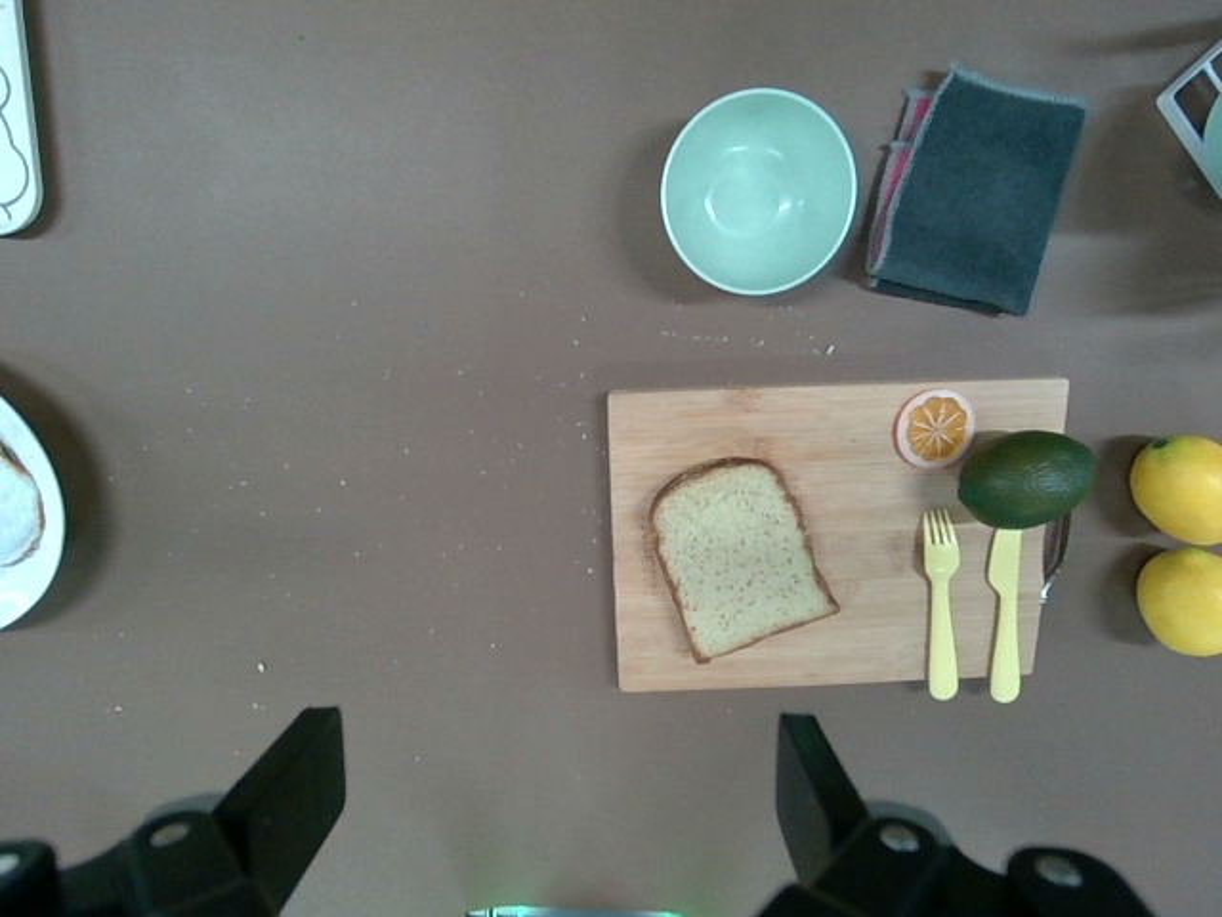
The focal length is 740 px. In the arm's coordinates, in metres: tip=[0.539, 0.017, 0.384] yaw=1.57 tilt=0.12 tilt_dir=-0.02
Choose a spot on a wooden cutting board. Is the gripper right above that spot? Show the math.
Wooden cutting board: at (825, 434)
Going straight down, the gripper lands at: (596, 420)
Error right in the image: about 0.164 m
Error up in the image: about -0.010 m
Image right, in the arm's axes = (cos(yaw), sin(yaw)) = (cos(1.57), sin(1.57)) = (0.001, 1.000)
Image up, in the arm's axes = (-sin(yaw), cos(yaw)) = (-1.000, 0.001)
Move = error right * image right + error up * image up = 0.164 * (0.001, 1.000) + (-0.010) * (-1.000, 0.001) = (0.010, 0.164) m
Target = tip + move = (0.539, 0.017) + (0.010, 0.164) = (0.549, 0.181) m
Length of the move = sqrt(0.010^2 + 0.164^2) = 0.164 m
Lined up (within 0.02 m)? 0.164 >= 0.02, so no
